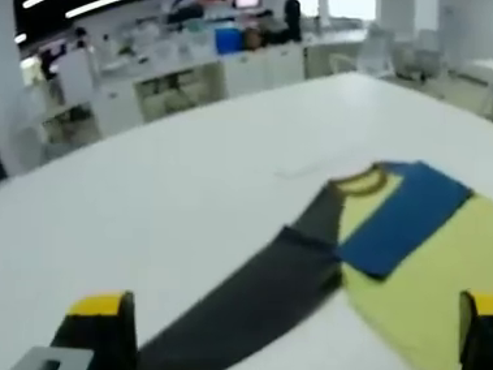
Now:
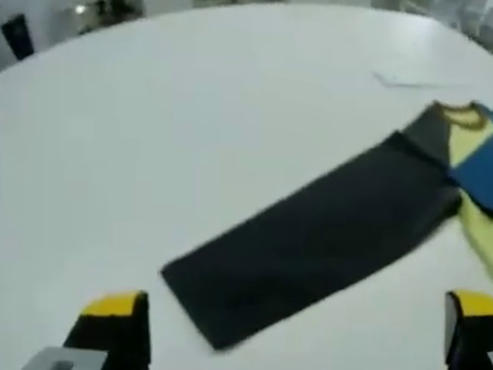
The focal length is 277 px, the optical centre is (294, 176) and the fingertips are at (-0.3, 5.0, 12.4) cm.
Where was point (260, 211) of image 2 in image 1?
[183, 315]
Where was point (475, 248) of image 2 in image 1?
[360, 313]
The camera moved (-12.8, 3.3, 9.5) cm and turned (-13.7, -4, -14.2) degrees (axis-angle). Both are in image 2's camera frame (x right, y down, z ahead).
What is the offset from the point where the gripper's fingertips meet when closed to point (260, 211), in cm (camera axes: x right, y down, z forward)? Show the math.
Match in image 1: (183, 315)
Lens distortion: too large to triangulate
Estimated depth ≈ 25.9 cm
Right of the camera = (x − centre x) × depth / focal length = (260 − 294) × 25.9 / 277 = -3.2 cm
Down from the camera = (y − centre y) × depth / focal length = (211 − 176) × 25.9 / 277 = 3.3 cm
From the fingertips = (right, down, depth) − fingertips = (-3.2, 3.3, 25.9) − (-0.3, 5.0, 12.4) = (-2.9, -1.7, 13.5) cm
Would closing now pinch that exact spot? no
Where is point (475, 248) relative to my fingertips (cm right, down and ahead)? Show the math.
Match in image 1: (360, 313)
Lens distortion: too large to triangulate
Estimated depth ≈ 24.7 cm
Right of the camera ≈ 19.6 cm
Down from the camera ≈ 7.7 cm
From the fingertips = (right, down, depth) − fingertips = (19.6, 7.7, 24.7) − (-0.3, 5.0, 12.4) = (19.9, 2.7, 12.3) cm
Would closing now pinch that exact spot? no
